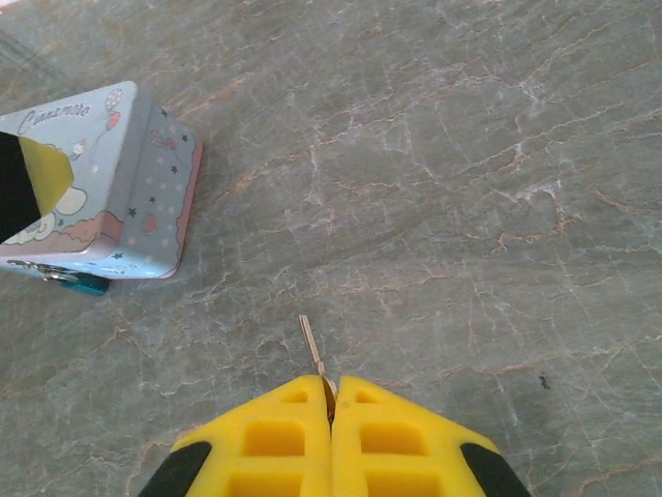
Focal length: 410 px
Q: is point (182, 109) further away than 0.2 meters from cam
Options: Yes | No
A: Yes
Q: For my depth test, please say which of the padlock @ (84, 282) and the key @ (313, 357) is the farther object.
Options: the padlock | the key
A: the padlock
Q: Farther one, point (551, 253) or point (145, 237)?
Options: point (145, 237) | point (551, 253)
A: point (145, 237)
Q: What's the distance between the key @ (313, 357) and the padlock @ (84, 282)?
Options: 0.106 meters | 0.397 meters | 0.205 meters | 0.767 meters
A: 0.205 meters
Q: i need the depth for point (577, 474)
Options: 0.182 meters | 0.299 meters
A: 0.182 meters
